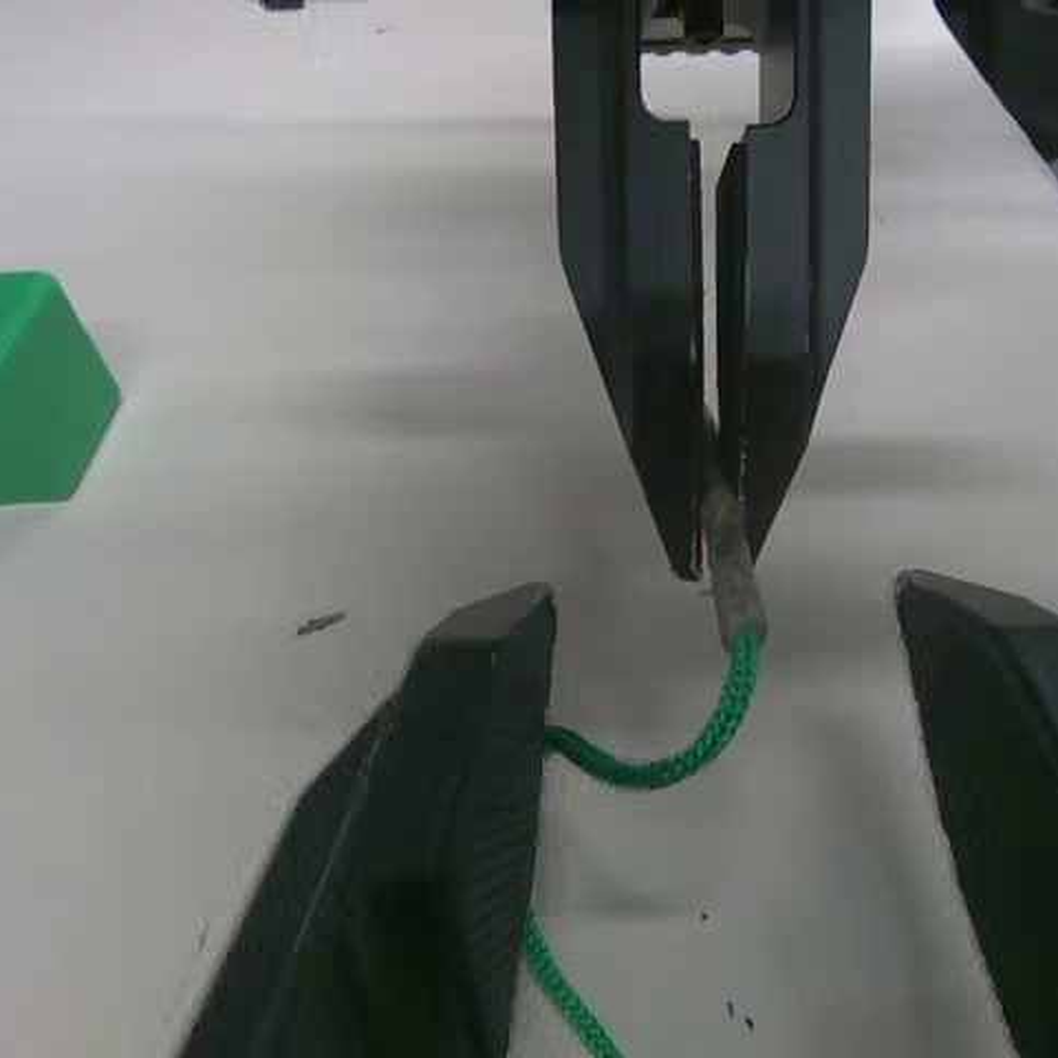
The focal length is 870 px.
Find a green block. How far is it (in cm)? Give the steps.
Pixel: (29, 391)
Edges: (31, 274), (31, 501)
Apparent size = 501 − 274 = 227 px
Actual size ≈ 3.9 cm
Distance = focal length × actual size / apparent size = 870 × 3.9 / 227 = 14.9 cm
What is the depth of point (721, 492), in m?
0.100
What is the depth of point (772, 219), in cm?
9.4
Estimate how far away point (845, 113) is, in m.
0.094
